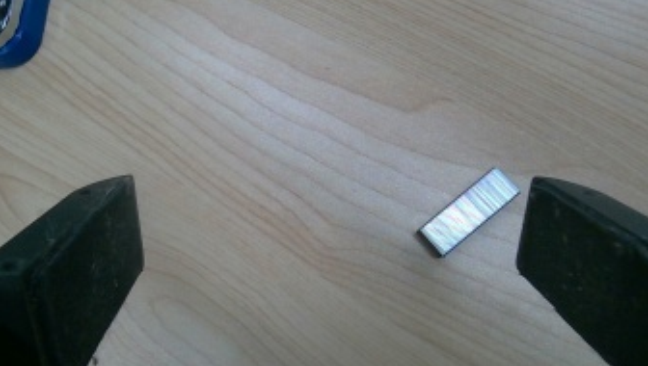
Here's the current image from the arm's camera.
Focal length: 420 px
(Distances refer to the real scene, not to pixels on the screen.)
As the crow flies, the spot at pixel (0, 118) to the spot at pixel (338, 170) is 16.0 centimetres.
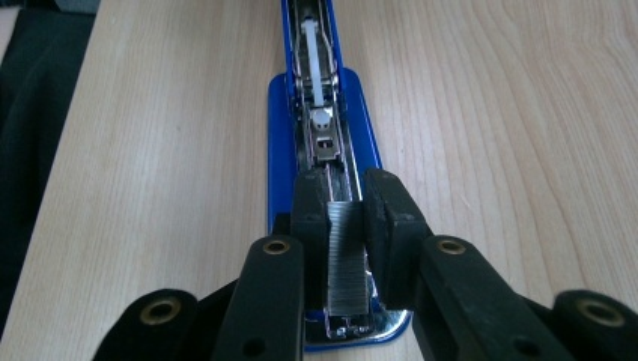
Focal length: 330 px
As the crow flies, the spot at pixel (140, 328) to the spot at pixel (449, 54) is 19.5 centimetres.
